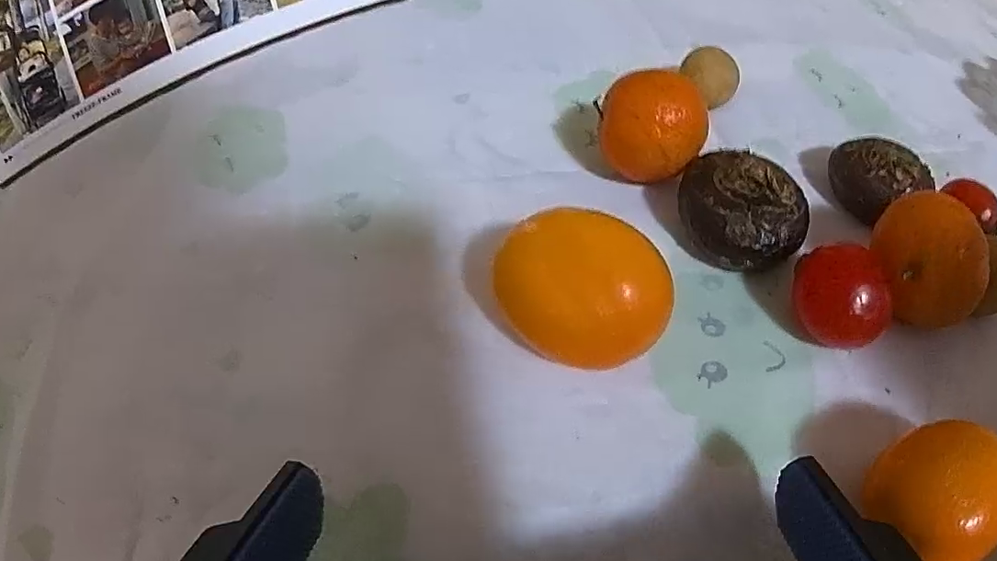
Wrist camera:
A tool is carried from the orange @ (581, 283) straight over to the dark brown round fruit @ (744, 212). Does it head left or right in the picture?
right

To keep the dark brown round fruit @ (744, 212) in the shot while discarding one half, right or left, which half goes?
left

